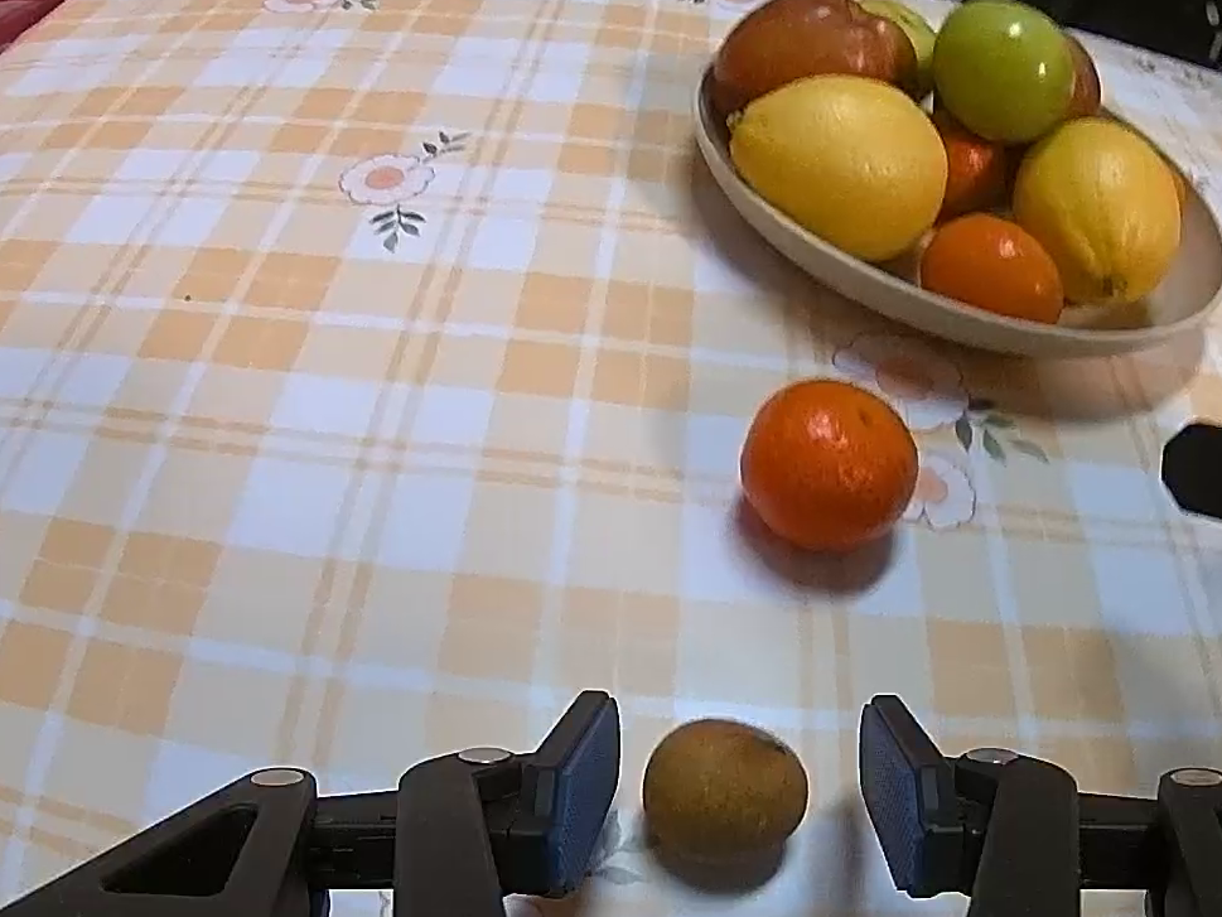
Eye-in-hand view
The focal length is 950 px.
[request] From which side should air be blown at the pale plate located at (1192, 289) to move it away from the photo's middle, right or left?
[reply] left
[request] A hand reaching in from which edge of the photo is less likely to knock the mandarin located at (827, 461), right or left?
[reply] left
